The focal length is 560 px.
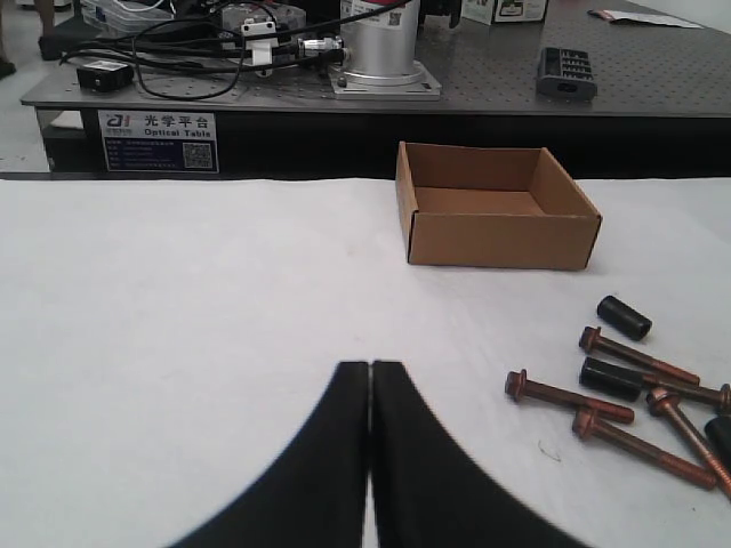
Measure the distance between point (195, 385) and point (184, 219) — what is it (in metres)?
0.21

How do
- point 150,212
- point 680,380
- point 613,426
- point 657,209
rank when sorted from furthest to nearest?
point 657,209, point 150,212, point 680,380, point 613,426

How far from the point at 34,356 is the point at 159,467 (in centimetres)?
13.0

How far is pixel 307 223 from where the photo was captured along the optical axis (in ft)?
1.71

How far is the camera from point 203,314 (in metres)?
0.40

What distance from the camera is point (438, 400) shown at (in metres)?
0.35

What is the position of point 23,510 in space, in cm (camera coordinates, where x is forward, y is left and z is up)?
(27.4, 16.5, -12.6)

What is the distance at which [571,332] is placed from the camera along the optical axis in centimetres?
40.9

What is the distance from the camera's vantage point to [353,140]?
64.4 centimetres

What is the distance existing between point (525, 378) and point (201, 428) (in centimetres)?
19.5

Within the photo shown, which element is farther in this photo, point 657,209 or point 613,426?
point 657,209

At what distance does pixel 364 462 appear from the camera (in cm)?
9.3

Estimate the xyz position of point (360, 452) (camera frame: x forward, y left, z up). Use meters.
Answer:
(0.085, 0.001, -0.031)

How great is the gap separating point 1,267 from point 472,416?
1.217 feet

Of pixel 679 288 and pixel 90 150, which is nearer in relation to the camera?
pixel 679 288

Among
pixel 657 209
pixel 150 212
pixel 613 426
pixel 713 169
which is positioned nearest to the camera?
pixel 613 426

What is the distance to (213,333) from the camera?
38.6 cm

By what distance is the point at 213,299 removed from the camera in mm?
419

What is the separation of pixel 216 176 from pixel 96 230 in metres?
0.17

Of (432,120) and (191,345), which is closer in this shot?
(191,345)

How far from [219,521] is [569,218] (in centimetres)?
42.7

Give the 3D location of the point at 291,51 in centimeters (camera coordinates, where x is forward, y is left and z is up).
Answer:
(69.9, 9.2, 24.5)

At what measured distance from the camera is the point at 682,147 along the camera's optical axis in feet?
2.30
